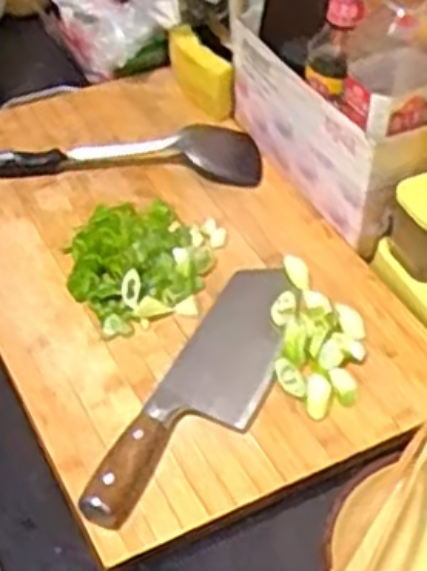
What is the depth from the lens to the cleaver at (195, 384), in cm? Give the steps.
Edge pixels: (288, 277), (110, 530)
Real span parallel to the image plane ≈ 24.9 cm
Apparent span = √((288 - 110)² + (530 - 277)²) = 309 px
Focal length ≈ 940 px
Distance = focal length × real span / apparent span = 940 × 24.9 / 309 = 75.7 cm
